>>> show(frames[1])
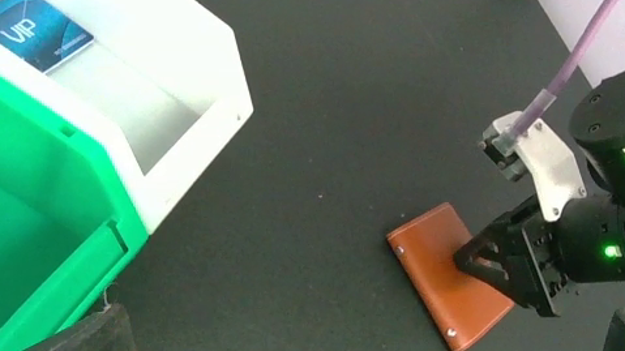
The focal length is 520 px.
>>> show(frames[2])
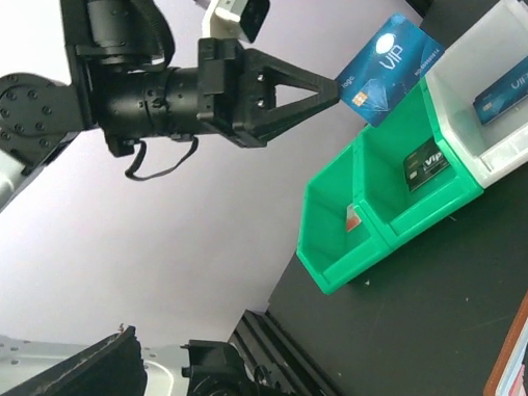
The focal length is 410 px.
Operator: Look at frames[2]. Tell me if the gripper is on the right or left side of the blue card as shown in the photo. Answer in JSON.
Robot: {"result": "left"}
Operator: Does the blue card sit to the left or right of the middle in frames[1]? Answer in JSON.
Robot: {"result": "left"}
